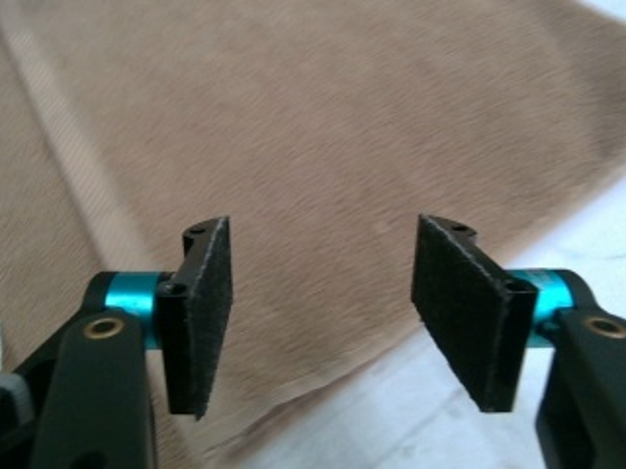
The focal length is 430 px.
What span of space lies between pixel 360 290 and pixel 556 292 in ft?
0.339

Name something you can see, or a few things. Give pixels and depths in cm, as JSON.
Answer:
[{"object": "towel", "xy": [306, 118], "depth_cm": 22.9}]

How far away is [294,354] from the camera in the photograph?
16.5 cm

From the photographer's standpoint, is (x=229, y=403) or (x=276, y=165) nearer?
(x=229, y=403)

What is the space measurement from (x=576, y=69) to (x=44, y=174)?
297 mm

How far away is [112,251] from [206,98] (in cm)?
10.3

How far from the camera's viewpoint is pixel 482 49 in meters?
0.259

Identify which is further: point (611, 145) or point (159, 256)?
point (611, 145)

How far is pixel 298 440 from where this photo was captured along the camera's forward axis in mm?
150

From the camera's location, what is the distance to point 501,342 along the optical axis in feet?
0.244

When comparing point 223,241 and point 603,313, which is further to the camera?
point 223,241

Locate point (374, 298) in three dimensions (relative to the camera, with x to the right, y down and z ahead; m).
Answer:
(0.025, 0.026, 0.179)

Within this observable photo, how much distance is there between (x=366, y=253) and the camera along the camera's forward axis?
19.0cm

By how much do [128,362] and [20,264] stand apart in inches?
6.25

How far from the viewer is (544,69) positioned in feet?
0.829

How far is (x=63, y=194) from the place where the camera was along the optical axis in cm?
19.8

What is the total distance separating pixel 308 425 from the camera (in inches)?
6.01

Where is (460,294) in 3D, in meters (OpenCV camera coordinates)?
(0.029, 0.012, 0.086)
